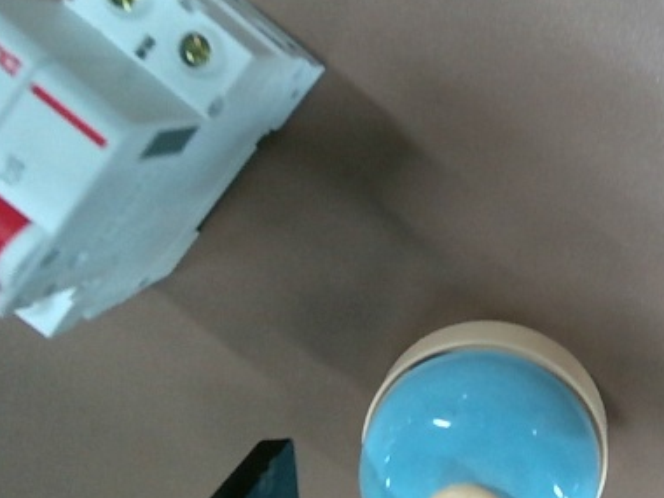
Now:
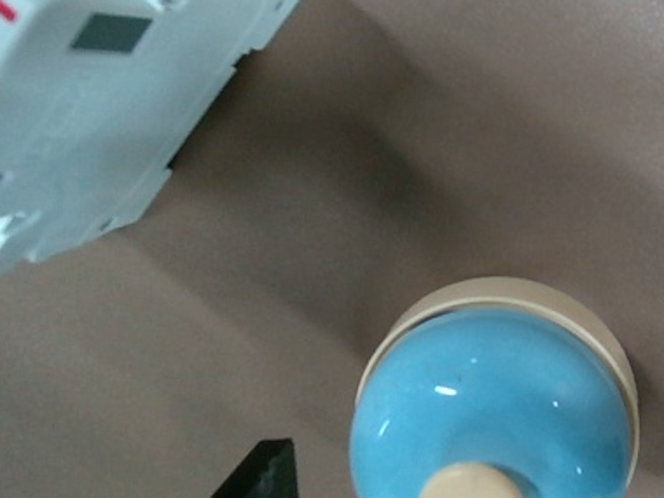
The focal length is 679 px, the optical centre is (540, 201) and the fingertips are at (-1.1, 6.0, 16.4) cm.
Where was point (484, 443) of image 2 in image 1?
[475, 467]
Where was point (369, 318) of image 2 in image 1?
[374, 357]
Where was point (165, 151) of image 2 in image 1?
[196, 218]
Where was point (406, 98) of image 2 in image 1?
[402, 166]
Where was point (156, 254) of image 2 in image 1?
[184, 303]
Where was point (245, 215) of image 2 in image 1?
[261, 269]
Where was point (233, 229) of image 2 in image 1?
[250, 281]
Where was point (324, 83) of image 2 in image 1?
[331, 154]
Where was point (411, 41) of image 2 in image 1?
[406, 117]
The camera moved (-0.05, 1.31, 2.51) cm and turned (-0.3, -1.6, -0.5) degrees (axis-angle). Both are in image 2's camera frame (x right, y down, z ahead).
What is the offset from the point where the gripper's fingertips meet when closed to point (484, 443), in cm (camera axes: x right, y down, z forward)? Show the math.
Match in image 1: (475, 467)
Lens distortion: small
Corrected for the turn = (475, 467) rotated by (0.3, 1.6, 0.5) degrees = (492, 462)
Disparity in y = 462 - 443 = 19 px
Pixels from centre = 462 - 201 = 261 px
Depth = (focal length * move down - pixels from centre * move ahead) / disparity = (679 * 1.31 - 261 * 2.51) / 19 = (889.49 - 655.11) / 19 = 234.38 / 19 = 12.3 cm
Right of the camera = (x - centre x) * depth / focal length = (484 - 540) * 12.3 / 679 = -1.0 cm
Down from the camera = (y - centre y) * depth / focal length = (443 - 201) * 12.3 / 679 = 4.4 cm
From the fingertips = (right, down, depth) - fingertips = (-1.0, 4.4, 12.3) - (-1.1, 6.0, 16.4) = (0.1, -1.6, -4.1) cm
If I closed now, would that point be between the fingertips? no
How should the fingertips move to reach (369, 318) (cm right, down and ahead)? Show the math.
Match in image 1: (374, 357)
Lens distortion: small
Corrected for the turn = (374, 357) rotated by (0.3, 1.6, 0.5) degrees = (393, 351)
Disparity in y = 351 - 318 = 33 px
Pixels from centre = 351 - 201 = 150 px
Depth = (focal length * move down - pixels from centre * move ahead) / disparity = (679 * 1.31 - 150 * 2.51) / 33 = (889.49 - 376.5) / 33 = 512.99 / 33 = 15.5 cm
Right of the camera = (x - centre x) * depth / focal length = (369 - 540) * 15.5 / 679 = -3.9 cm
Down from the camera = (y - centre y) * depth / focal length = (318 - 201) * 15.5 / 679 = 2.7 cm
From the fingertips = (right, down, depth) - fingertips = (-3.9, 2.7, 15.5) - (-1.1, 6.0, 16.4) = (-2.8, -3.3, -0.9) cm
If I closed now, would that point be between the fingertips? no
